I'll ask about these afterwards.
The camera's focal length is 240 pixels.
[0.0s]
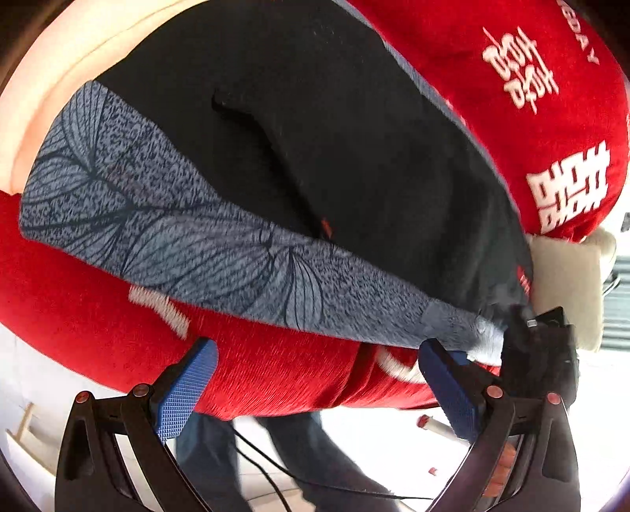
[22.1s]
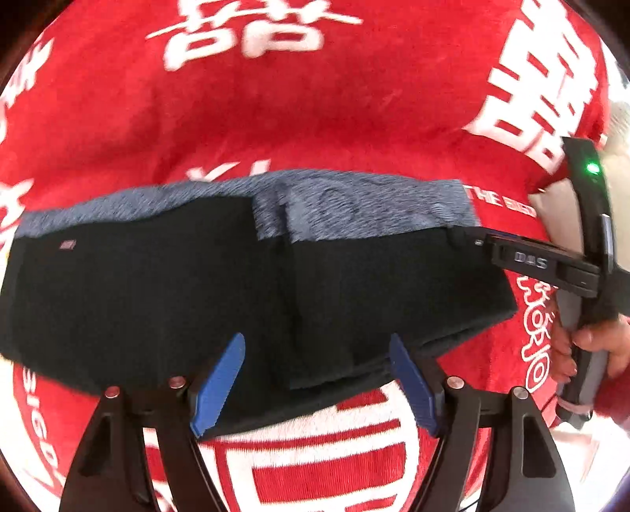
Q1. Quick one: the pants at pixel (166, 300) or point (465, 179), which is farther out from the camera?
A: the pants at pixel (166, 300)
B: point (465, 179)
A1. B

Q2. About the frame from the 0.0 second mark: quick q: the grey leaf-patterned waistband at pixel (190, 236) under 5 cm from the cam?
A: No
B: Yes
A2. A

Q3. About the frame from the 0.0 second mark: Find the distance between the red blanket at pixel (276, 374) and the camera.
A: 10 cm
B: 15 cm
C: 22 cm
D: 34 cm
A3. B

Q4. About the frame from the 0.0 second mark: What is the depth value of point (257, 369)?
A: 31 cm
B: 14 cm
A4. B

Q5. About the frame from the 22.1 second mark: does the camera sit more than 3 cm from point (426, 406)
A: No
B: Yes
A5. B

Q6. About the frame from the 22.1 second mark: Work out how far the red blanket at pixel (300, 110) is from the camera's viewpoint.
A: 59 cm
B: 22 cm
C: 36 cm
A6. B

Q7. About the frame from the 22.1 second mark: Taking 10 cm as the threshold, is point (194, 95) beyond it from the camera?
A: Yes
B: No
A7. A

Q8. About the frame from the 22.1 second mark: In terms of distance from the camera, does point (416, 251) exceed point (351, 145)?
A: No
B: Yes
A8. A

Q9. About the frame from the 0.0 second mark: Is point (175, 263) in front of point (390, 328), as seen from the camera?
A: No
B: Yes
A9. B

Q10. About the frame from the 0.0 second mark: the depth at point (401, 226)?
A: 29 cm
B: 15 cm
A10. B

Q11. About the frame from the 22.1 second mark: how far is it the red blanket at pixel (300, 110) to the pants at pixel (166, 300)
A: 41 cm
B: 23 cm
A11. B

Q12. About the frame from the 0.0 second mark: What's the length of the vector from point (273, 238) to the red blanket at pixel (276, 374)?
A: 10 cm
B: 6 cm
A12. A

